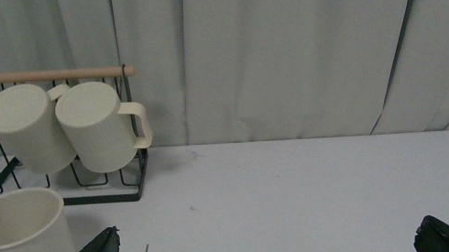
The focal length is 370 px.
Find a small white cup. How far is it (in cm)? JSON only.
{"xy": [19, 115], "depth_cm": 41.1}
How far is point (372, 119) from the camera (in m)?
0.643
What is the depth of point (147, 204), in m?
0.515
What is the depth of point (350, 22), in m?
0.530
